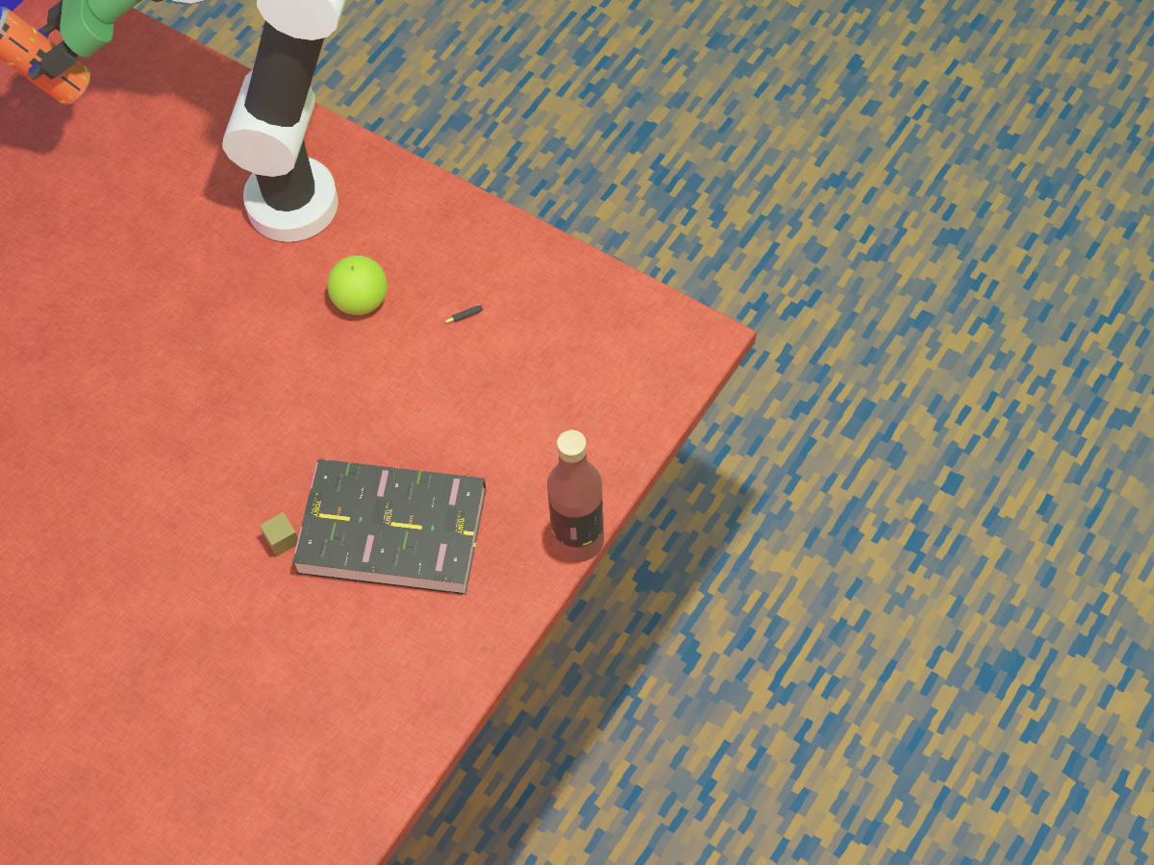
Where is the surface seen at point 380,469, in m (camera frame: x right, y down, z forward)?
(-0.230, 0.043, 2.105)

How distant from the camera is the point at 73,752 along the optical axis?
77.94 inches

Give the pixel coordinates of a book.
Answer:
[390, 526]

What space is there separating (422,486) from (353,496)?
81 millimetres

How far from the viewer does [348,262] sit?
220.7cm

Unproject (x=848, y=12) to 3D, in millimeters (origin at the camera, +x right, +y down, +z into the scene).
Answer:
(505, -783, 3352)

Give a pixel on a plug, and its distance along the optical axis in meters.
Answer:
(464, 314), 2.233 meters

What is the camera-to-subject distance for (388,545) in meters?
2.057

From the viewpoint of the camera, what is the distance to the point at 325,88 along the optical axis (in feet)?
10.827

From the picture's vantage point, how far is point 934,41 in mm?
3311

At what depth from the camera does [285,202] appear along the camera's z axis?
2.268 m

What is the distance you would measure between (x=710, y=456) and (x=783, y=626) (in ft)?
1.031

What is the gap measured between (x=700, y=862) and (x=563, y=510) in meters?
0.836

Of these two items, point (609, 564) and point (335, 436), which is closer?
point (335, 436)

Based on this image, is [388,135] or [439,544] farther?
[388,135]

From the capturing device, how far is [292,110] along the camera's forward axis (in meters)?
2.114

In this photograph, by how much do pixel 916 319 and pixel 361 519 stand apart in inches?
50.48

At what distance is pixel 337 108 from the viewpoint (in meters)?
3.277

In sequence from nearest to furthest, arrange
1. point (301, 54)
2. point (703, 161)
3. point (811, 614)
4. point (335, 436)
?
point (301, 54), point (335, 436), point (811, 614), point (703, 161)
